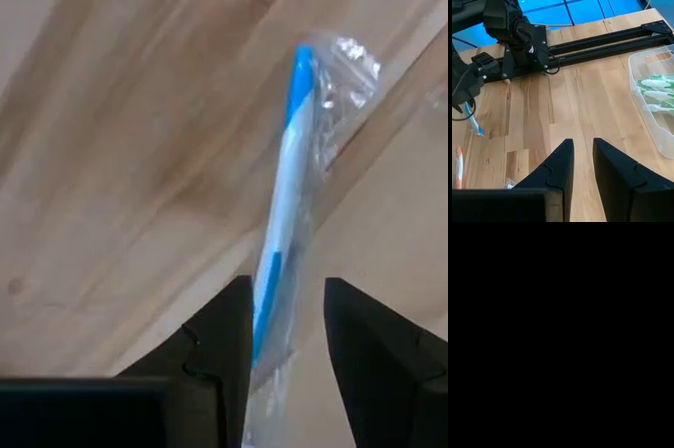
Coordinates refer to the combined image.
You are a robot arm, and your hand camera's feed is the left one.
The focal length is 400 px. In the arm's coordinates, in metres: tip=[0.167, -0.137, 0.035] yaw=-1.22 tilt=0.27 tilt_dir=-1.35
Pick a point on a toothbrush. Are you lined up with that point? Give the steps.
Toothbrush: pixel (280, 236)
Going straight down, the gripper lands at: (248, 240)
Gap right in the picture ≈ 0.008 m
Gap up in the picture ≈ 0.005 m
Picture right, in the arm's axes = (cos(yaw), sin(yaw)) = (cos(-1.22), sin(-1.22)) = (0.344, -0.939)
Picture up, in the arm's axes = (-sin(yaw), cos(yaw)) = (0.939, 0.344)
Move = gap right × picture right + gap up × picture up = 0.008 × (0.344, -0.939) + 0.005 × (0.939, 0.344) = (0.007, -0.006) m
New position = tip + move = (0.167, -0.137) + (0.007, -0.006) = (0.174, -0.143) m
Distance to move = √(0.007² + (-0.006)²) = 0.009 m
Lined up (within 0.02 m)? 0.009 < 0.02, so yes
